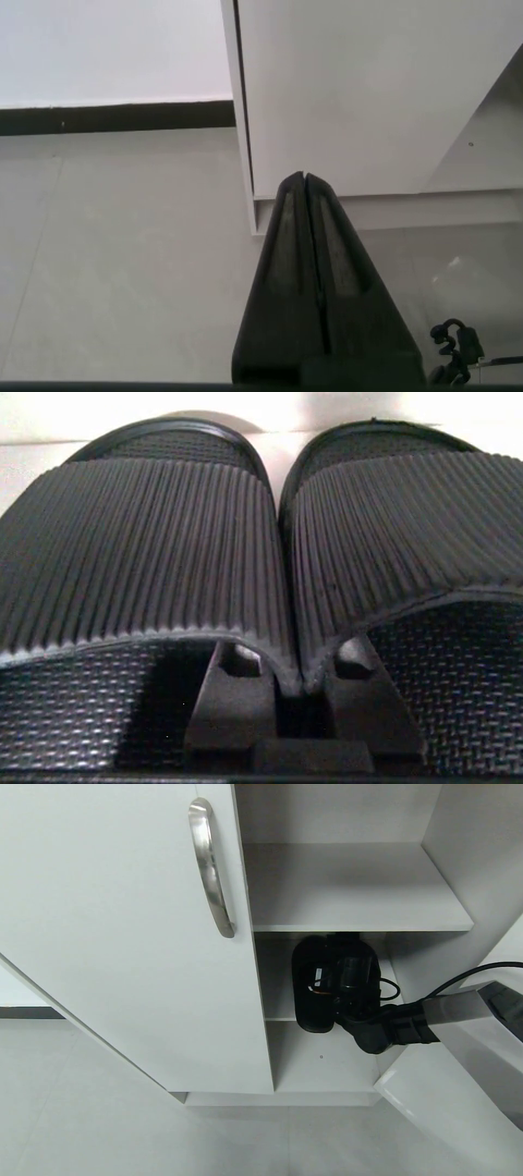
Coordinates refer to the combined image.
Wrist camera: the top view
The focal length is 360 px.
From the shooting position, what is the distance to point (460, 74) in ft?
1.18

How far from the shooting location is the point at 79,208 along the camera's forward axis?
69.1 centimetres

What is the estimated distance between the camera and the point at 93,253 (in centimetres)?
64.6

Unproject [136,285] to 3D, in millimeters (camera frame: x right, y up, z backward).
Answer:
(-214, -154, -616)

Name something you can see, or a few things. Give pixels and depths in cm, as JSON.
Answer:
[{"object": "floor", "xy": [92, 251], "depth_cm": 64.9}]

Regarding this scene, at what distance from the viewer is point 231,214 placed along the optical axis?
0.68 metres

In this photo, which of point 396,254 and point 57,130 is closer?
point 396,254

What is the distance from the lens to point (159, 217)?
681 mm

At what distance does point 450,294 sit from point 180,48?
0.64m

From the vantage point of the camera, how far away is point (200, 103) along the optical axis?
0.73 metres

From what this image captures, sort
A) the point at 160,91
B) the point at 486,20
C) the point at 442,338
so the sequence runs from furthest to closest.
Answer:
the point at 160,91 > the point at 442,338 > the point at 486,20

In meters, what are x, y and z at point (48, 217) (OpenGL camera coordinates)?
(-0.402, -0.040, -0.683)

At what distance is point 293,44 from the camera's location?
0.33 metres

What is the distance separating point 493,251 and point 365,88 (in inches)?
18.62

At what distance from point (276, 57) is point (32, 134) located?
26.08 inches

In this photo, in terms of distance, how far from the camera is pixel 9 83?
2.223 feet

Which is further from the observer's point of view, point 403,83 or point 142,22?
point 142,22

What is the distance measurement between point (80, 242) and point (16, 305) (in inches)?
5.45
